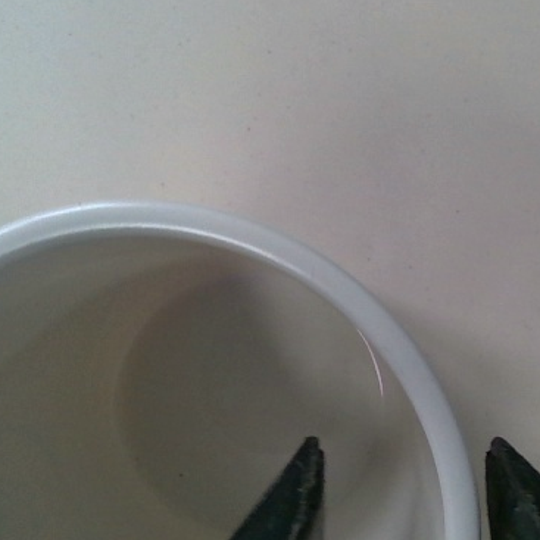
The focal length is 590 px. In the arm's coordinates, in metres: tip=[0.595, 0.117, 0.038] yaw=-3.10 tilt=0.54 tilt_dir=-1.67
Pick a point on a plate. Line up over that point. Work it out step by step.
Plate: pixel (474, 156)
Spot straight below the gripper: (402, 454)
Gap right in the picture ≈ 0.029 m
Gap up in the picture ≈ 0.069 m
Picture right, in the arm's axes = (cos(yaw), sin(yaw)) = (cos(-3.10), sin(-3.10)) = (-0.999, -0.042)
Picture up, in the arm's axes = (-sin(yaw), cos(yaw)) = (0.042, -0.999)
Move = gap right × picture right + gap up × picture up = 0.029 × (-0.999, -0.042) + 0.069 × (0.042, -0.999) = (-0.026, -0.070) m
Goal = tip + move = (0.595, 0.117) + (-0.026, -0.070) = (0.569, 0.047) m
Length of the move = √((-0.026)² + (-0.070)²) = 0.075 m
Lined up to begin with (within 0.02 m)? 0.075 ≥ 0.02, so no
